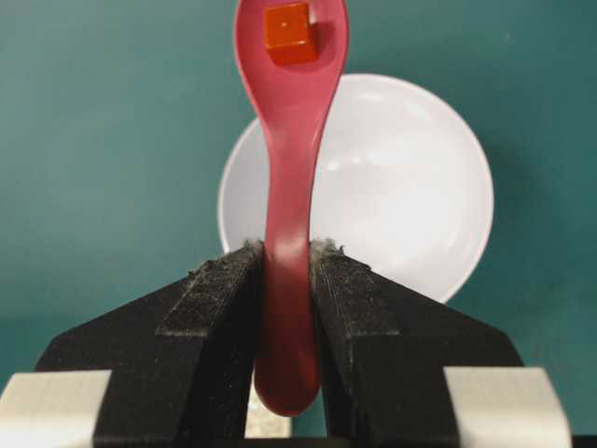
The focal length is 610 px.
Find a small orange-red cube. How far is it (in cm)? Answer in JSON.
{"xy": [287, 28], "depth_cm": 15.5}
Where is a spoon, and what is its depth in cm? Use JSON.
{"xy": [289, 141], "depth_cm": 15.6}
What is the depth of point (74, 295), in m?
0.42
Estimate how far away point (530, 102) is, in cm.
40.1
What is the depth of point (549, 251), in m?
0.37
